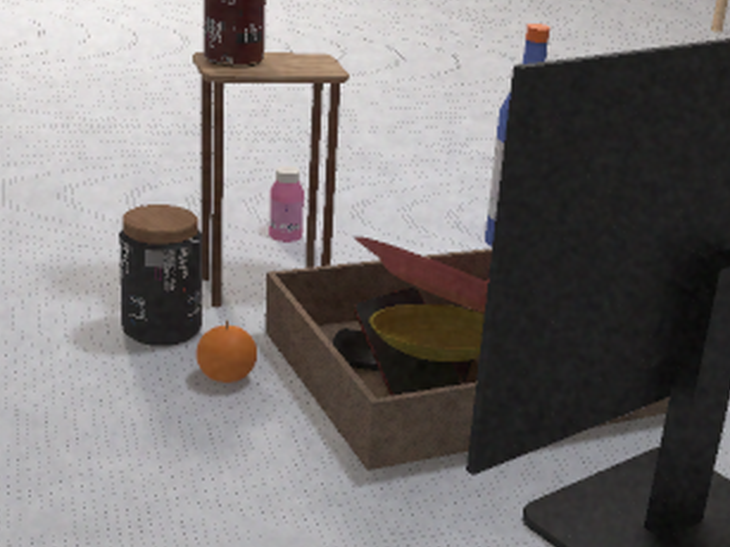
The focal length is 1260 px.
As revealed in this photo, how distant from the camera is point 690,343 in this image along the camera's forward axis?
103.4 centimetres

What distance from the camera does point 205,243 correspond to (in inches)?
60.88

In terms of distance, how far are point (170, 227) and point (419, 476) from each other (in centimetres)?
38.8

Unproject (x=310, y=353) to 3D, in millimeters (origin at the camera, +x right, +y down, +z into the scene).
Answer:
(-56, 83, 1318)

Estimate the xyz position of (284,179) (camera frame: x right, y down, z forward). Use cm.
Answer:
(-10.3, -12.1, 166.2)

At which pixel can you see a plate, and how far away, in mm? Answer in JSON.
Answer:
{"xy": [429, 274], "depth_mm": 1264}

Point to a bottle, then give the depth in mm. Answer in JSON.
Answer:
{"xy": [286, 205], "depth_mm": 1669}

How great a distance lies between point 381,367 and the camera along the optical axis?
134.0 centimetres

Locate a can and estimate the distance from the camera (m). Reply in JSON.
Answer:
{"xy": [234, 3], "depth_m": 1.383}

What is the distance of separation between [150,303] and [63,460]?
0.237 metres

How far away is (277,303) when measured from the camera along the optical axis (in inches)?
55.15

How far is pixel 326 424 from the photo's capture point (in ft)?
4.189

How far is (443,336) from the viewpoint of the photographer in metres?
1.357

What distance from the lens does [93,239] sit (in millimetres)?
1657

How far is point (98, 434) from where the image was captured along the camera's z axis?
1.238m

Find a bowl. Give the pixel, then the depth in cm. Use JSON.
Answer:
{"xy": [431, 331], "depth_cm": 136.6}

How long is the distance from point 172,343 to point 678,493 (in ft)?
1.941
